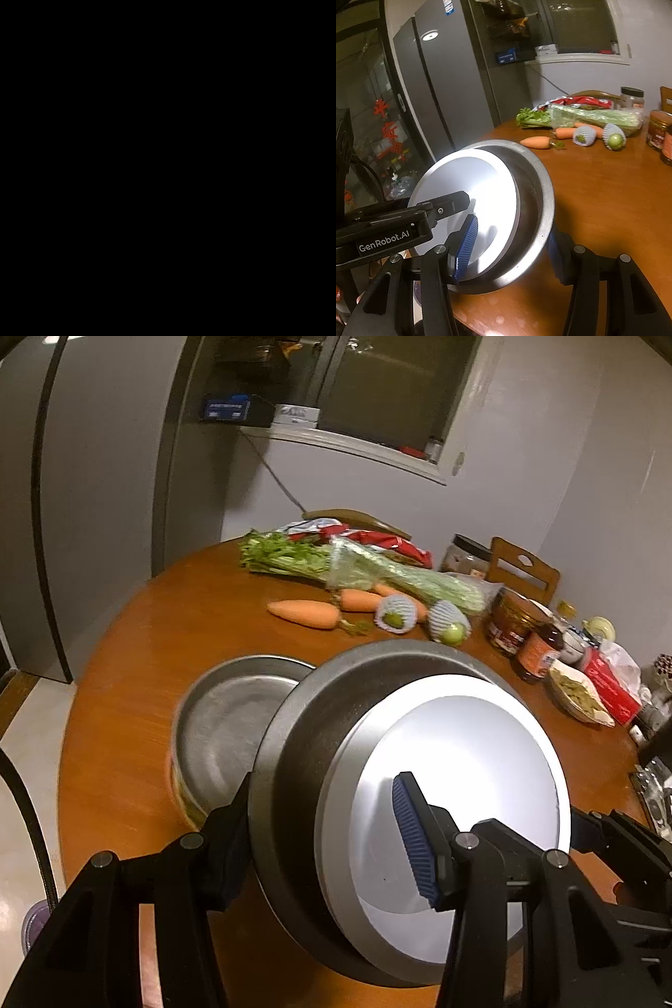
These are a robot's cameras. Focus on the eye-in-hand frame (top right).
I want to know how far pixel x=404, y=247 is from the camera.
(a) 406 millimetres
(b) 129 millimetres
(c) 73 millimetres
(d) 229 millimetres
(c) 73 millimetres
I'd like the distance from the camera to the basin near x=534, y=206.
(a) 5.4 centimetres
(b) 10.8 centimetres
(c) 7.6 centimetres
(b) 10.8 centimetres
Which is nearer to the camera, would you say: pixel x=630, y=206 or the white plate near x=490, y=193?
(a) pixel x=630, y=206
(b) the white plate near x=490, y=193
(b) the white plate near x=490, y=193
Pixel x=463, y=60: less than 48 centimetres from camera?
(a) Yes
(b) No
(b) No
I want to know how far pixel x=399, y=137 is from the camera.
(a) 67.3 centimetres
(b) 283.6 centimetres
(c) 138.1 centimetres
(c) 138.1 centimetres
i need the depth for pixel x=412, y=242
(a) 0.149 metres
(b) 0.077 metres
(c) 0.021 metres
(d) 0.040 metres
(b) 0.077 metres
